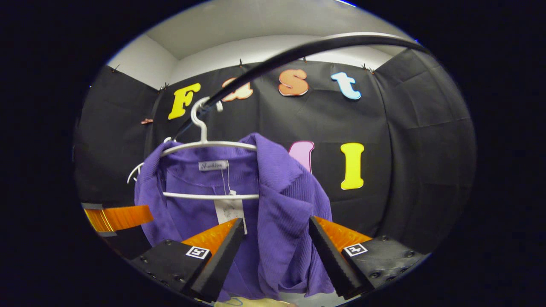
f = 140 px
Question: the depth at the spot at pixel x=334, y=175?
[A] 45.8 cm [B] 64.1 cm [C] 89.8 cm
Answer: B

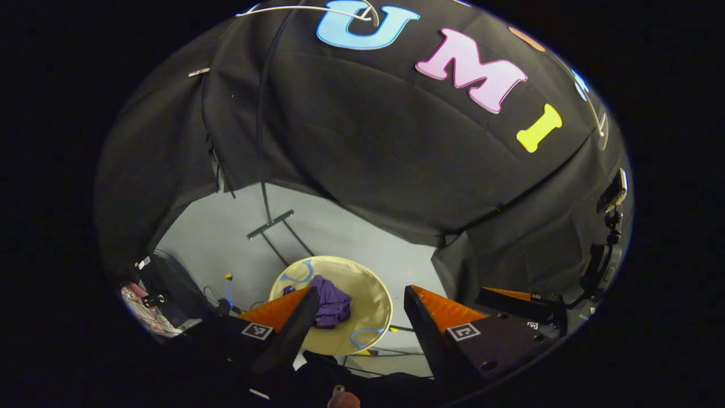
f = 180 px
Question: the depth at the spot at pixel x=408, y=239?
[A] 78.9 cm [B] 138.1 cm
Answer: A

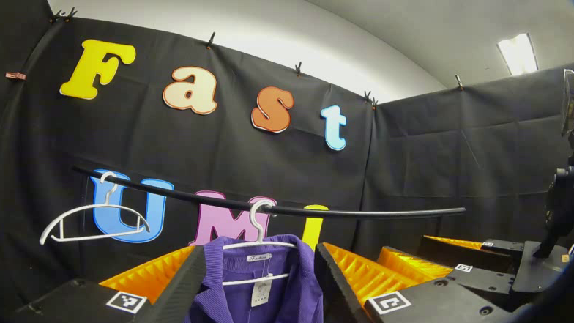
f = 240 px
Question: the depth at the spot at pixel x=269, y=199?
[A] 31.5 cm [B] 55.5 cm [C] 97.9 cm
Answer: C

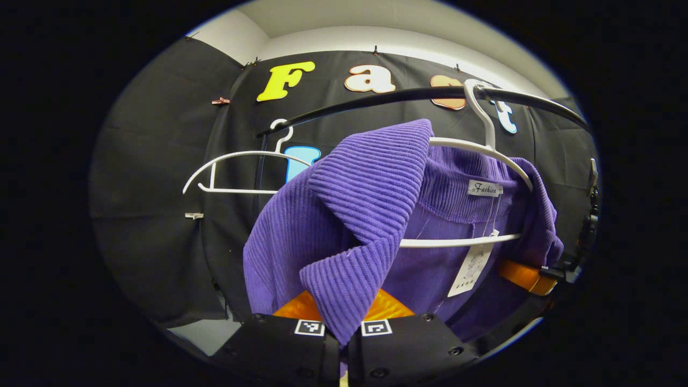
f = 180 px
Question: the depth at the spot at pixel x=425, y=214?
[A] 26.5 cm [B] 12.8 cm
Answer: B

